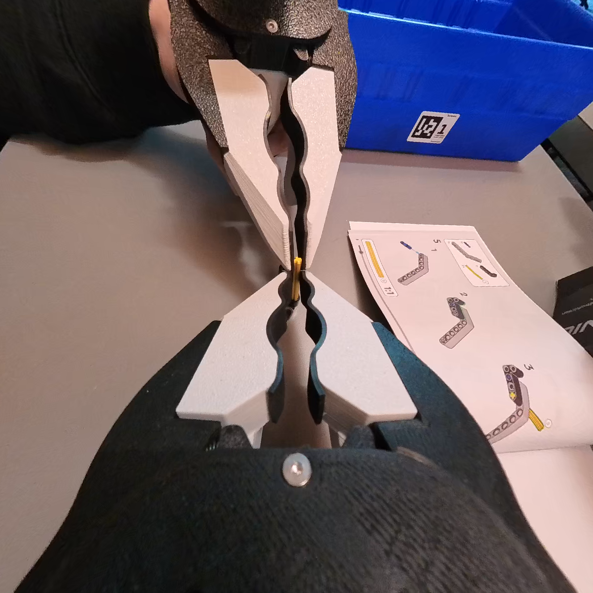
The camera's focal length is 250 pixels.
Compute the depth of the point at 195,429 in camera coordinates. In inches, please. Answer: 2.4 inches.
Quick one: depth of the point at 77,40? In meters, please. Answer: 0.175 meters.
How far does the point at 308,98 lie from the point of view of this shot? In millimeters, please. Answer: 127 millimeters.
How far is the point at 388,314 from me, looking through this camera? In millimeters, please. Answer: 159 millimeters.
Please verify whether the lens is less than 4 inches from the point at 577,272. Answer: No.
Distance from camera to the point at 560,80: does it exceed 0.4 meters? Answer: No.
